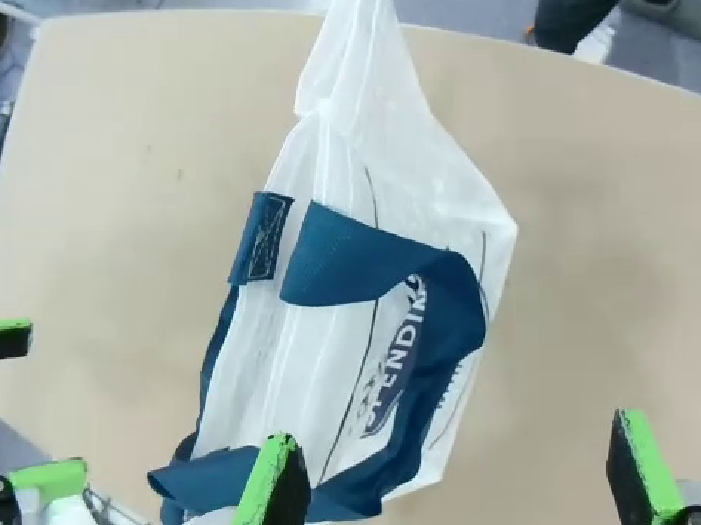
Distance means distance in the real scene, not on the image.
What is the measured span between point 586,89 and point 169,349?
491 mm

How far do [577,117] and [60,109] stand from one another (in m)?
0.634

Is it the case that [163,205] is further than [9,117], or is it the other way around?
[9,117]

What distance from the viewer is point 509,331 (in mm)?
445

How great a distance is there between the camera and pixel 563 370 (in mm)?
427

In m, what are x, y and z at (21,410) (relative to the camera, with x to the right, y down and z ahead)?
(-0.479, 0.198, 0.654)

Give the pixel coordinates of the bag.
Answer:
(369, 272)

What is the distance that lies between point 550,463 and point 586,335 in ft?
0.386

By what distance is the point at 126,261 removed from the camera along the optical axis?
586 mm

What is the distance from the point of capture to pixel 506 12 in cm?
124.4

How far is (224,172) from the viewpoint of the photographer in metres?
0.547

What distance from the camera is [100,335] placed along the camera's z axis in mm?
597

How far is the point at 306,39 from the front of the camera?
52.4 centimetres

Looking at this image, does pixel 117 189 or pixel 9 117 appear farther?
pixel 9 117

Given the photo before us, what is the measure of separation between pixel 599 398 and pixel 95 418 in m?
0.569

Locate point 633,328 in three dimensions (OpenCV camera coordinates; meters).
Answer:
(0.239, 0.053, 0.408)

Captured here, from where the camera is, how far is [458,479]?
452mm
